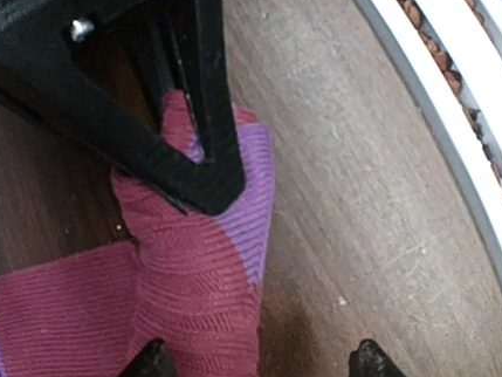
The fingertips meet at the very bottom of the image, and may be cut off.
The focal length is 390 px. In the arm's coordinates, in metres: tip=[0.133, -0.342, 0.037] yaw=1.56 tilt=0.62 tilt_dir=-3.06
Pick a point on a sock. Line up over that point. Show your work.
Sock: at (201, 261)
Where the gripper would land: (264, 346)
Gap right in the picture ≈ -0.017 m
Gap up in the picture ≈ 0.026 m
Picture right, in the arm's axes = (cos(yaw), sin(yaw)) = (cos(1.56), sin(1.56)) = (0.011, 1.000)
Picture up, in the arm's axes = (-sin(yaw), cos(yaw)) = (-1.000, 0.011)
Move = gap right · picture right + gap up · picture up = -0.017 · (0.011, 1.000) + 0.026 · (-1.000, 0.011) = (-0.026, -0.017) m
Target = tip + move = (0.133, -0.342) + (-0.026, -0.017) = (0.107, -0.359) m
Distance to move = √((-0.026)² + (-0.017)²) = 0.031 m
Lined up to begin with (within 0.02 m)? 0.031 ≥ 0.02, so no
